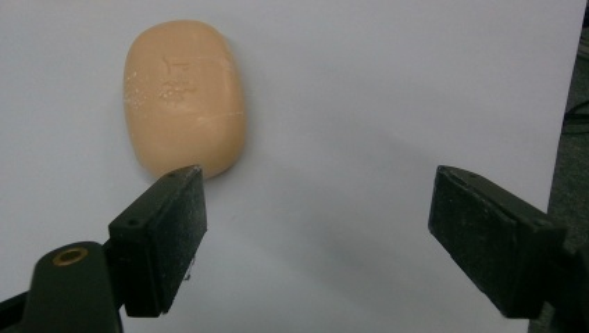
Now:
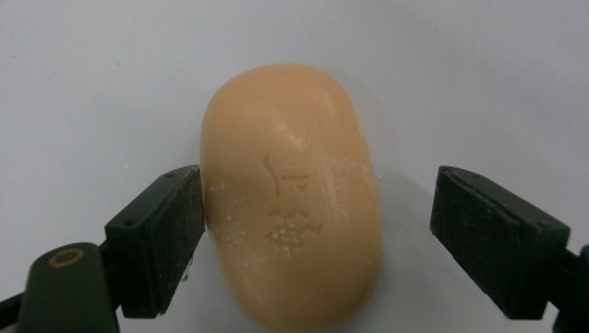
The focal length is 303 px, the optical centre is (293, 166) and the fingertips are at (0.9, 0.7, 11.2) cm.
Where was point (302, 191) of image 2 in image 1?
[185, 71]
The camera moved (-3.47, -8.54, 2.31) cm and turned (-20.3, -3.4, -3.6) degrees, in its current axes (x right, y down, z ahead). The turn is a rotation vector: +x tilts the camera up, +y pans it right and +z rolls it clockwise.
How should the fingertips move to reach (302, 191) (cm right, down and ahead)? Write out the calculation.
Same point in image 1: (185, 71)
Lens distortion: small
Without the rotation = (185, 71) rotated by (20.3, 3.4, 3.6) degrees = (196, -72)
Disparity in y = -72 − 191 = -263 px
Pixels from centre = -72 − 166 = -238 px
Depth = (focal length × move down − pixels from centre × move ahead) / disparity = (303 × (-8.54) − (-238) × 2.31) / (-263) = (-2587.62 − (-549.78)) / (-263) = -2037.84 / (-263) = 7.7 cm
Right of the camera = (x − centre x) × depth / focal length = (302 − 293) × 7.7 / 303 = 0.2 cm
Down from the camera = (y − centre y) × depth / focal length = (191 − 166) × 7.7 / 303 = 0.6 cm
From the fingertips = (right, down, depth) − fingertips = (0.2, 0.6, 7.7) − (0.9, 0.7, 11.2) = (-0.7, -0.1, -3.5) cm
Is that point where the fingertips would close? maybe
